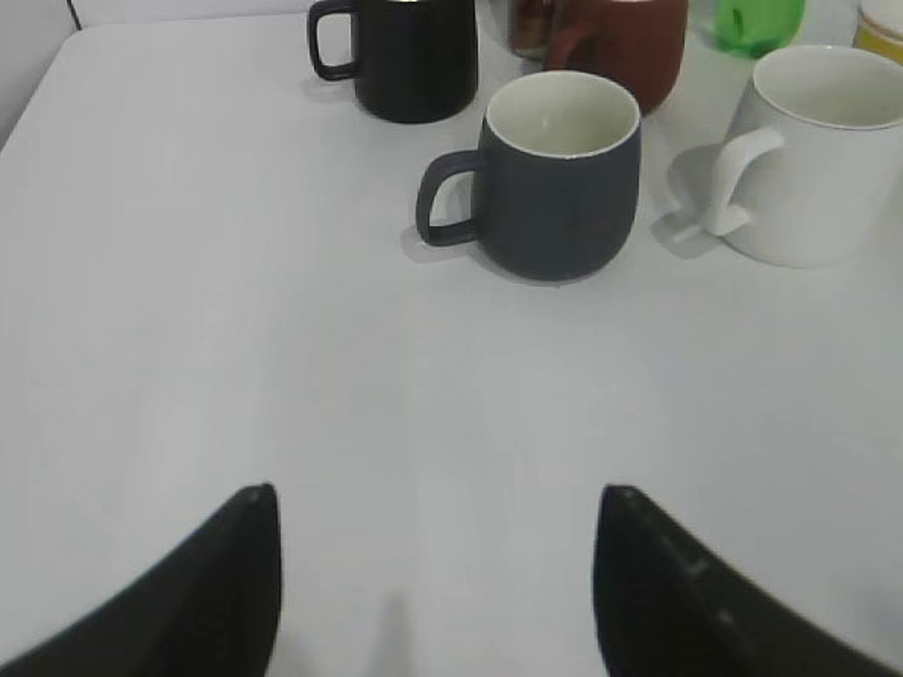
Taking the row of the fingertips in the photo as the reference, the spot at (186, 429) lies above it.
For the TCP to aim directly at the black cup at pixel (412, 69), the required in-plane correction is 0.9 centimetres left and 6.5 centimetres up.
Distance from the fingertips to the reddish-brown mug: 42.8 centimetres.
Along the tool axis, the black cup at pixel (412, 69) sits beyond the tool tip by 42.6 centimetres.
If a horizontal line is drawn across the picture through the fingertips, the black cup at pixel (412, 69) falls above it.
